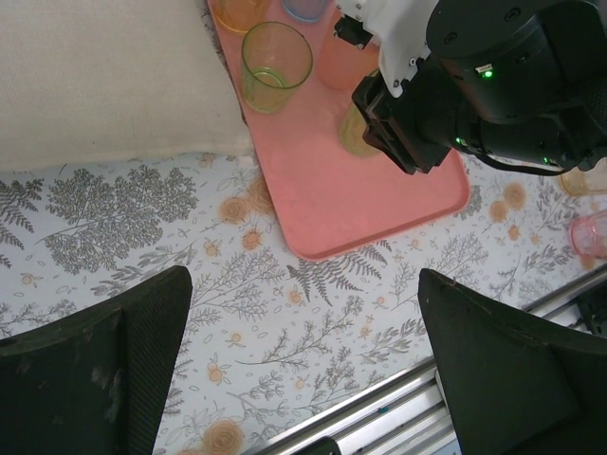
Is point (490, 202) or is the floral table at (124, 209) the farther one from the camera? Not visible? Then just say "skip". point (490, 202)
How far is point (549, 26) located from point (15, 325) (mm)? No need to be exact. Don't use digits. four hundred fifty-four millimetres
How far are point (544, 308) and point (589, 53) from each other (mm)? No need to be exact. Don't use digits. four hundred sixty-seven millimetres
